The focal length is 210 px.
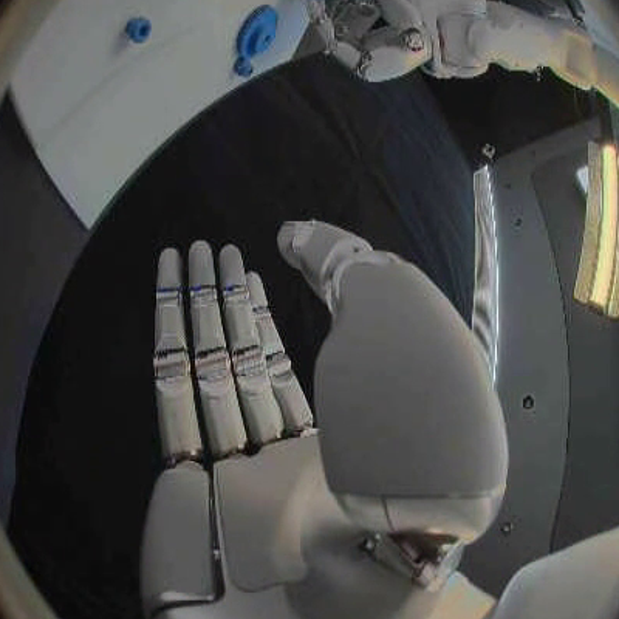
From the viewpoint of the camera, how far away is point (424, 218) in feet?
3.536

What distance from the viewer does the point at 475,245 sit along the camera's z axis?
170.8 cm

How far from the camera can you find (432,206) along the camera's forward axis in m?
1.154

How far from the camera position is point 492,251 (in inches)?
60.16

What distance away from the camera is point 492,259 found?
1.512 meters

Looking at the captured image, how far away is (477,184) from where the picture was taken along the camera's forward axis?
74.22 inches
